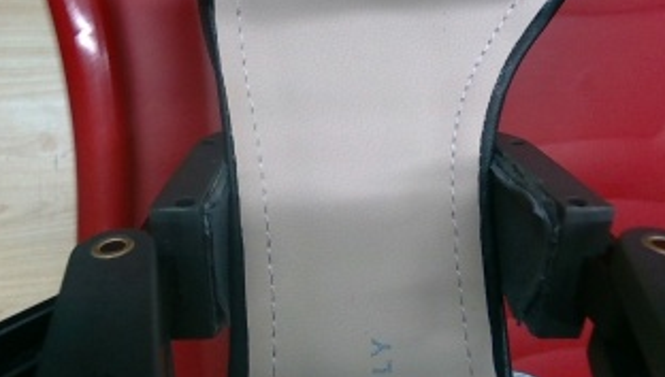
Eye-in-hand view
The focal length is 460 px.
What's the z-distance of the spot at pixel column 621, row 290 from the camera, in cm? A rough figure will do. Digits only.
7

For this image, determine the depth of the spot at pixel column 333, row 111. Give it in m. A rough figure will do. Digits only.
0.09

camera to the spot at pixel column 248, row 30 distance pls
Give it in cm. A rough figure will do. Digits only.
8

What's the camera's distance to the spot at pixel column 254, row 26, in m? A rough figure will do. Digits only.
0.08

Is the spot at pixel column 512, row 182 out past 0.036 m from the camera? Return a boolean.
true

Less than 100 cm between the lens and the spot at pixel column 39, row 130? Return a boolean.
true

